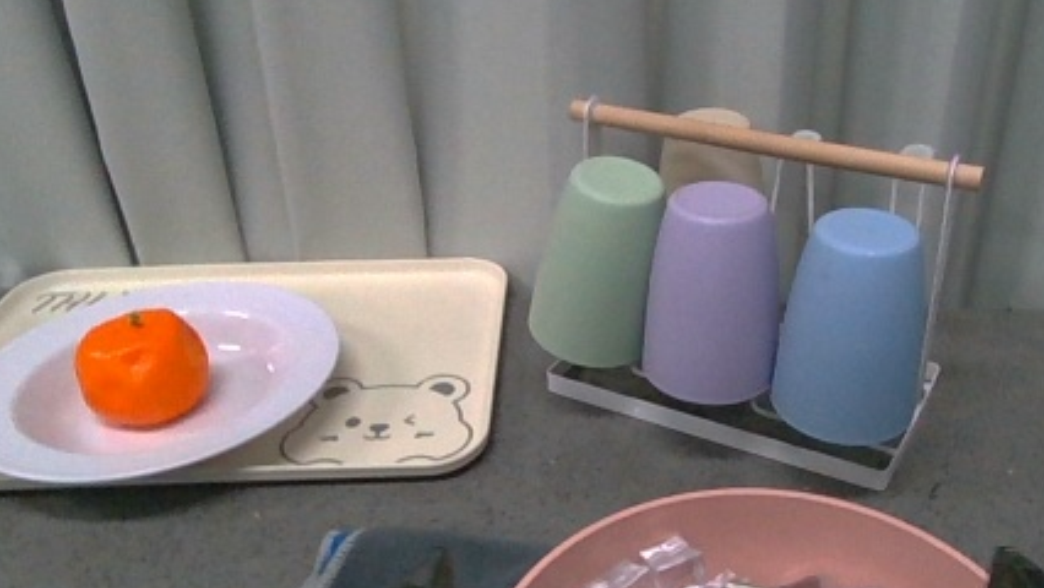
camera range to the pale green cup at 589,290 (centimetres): 56
